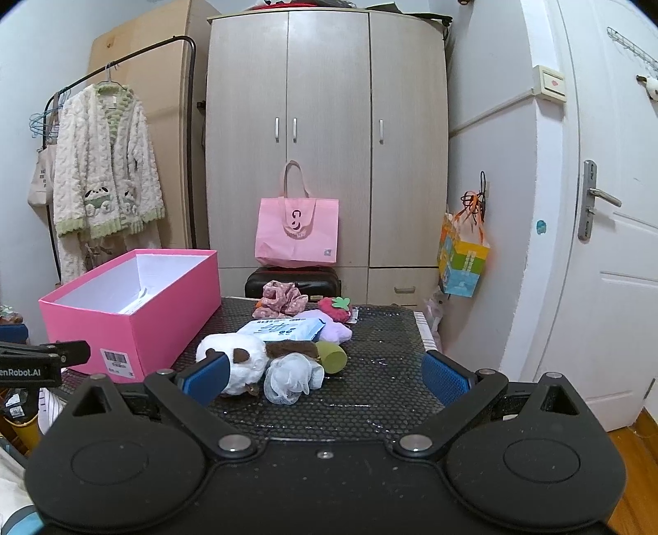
### For the spot at (183, 245) and the spot at (149, 217), which is farther from the camera?
The spot at (183, 245)

### Depth reading at the spot at (117, 192)?
1007 millimetres

### Please compute the straight-line distance between the spot at (117, 192) and the spot at (149, 217).
203 millimetres

### camera to the spot at (339, 188) distance pls
1222 millimetres

### How distant is the spot at (384, 258) from the spot at (223, 173)?
788 millimetres

### what is distance between the spot at (183, 245) and the spot at (339, 188)
800 millimetres

